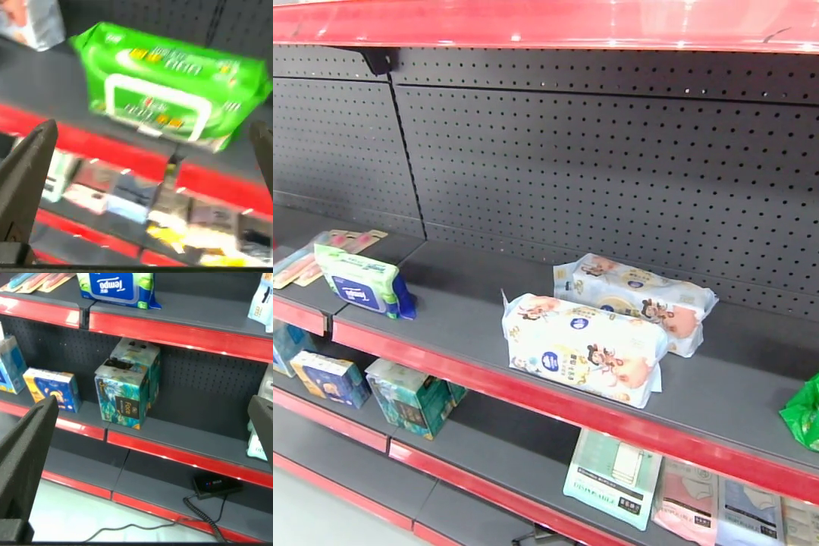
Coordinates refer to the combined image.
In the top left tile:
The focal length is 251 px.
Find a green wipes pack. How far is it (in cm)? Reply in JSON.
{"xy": [171, 83], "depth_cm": 25.3}
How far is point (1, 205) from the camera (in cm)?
7.5
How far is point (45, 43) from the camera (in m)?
0.429
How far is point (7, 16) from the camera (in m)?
0.390
